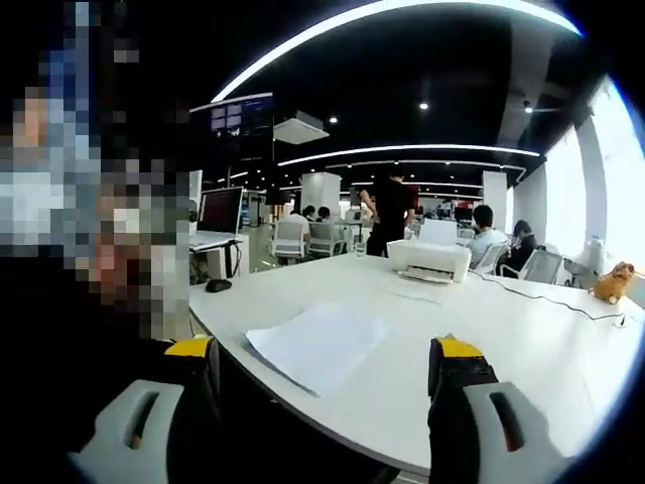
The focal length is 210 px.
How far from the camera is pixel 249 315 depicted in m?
0.52

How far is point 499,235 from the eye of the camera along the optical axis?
1536 mm

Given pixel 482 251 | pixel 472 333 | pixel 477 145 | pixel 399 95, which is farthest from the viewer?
pixel 477 145

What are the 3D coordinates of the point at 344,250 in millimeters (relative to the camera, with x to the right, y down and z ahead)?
(357, 85, 3632)

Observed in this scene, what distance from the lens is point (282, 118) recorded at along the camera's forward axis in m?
2.92

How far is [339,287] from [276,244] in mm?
2465

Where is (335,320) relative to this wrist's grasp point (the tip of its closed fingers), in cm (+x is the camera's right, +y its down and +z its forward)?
(1.9, 13.6, 39.4)

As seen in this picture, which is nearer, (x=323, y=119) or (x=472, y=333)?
(x=472, y=333)

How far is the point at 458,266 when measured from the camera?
0.82m

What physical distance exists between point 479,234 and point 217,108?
2.31 m

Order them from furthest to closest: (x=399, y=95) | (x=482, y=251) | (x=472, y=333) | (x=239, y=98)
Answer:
(x=399, y=95) → (x=482, y=251) → (x=239, y=98) → (x=472, y=333)

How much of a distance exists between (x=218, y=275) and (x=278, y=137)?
8.778 feet

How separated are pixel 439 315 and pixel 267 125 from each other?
1.01 metres

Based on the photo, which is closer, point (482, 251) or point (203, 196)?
point (203, 196)

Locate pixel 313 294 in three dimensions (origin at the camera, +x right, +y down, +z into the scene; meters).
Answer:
(-0.031, 0.166, 0.701)

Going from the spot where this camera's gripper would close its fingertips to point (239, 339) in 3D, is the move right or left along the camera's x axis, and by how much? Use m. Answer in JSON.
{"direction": "left", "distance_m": 0.194}

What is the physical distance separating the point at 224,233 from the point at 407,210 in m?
1.90

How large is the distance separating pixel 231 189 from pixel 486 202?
5596 millimetres

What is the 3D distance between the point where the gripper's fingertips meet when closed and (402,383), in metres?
0.27

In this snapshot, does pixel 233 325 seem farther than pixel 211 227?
No

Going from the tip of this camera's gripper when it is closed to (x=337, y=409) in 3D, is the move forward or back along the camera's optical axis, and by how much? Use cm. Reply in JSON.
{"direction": "forward", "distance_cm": 11.0}

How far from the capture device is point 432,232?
113.8 centimetres

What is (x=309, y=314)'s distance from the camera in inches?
21.62

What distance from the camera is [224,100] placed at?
780 mm

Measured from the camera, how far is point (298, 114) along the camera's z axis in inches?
112.40

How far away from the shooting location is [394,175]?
2206 millimetres

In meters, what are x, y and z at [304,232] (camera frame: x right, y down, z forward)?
(-0.280, -0.200, 3.218)
